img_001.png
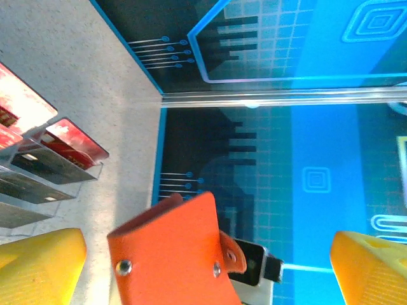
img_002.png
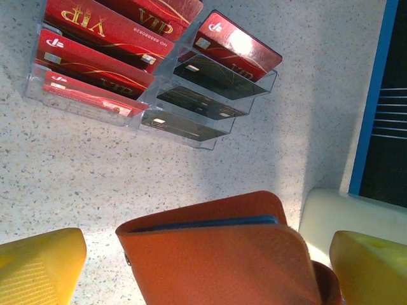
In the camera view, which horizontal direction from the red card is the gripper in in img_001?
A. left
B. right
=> B
